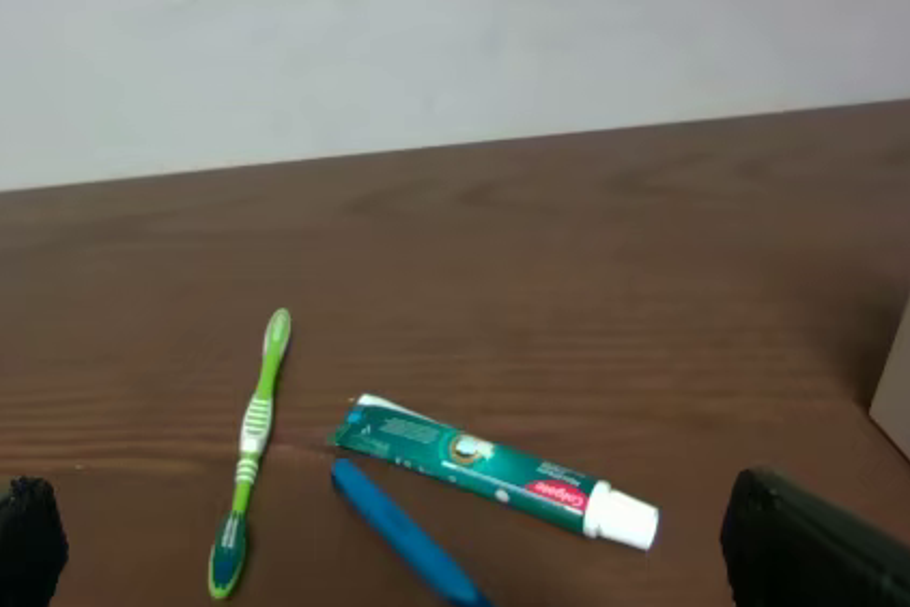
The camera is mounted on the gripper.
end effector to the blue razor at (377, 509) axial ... 13.6cm
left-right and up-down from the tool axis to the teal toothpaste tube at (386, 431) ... 0.5cm right; 13.6cm down
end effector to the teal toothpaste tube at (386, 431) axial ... 18.0cm
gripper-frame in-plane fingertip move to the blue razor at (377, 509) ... 0.1cm right; 13.9cm down
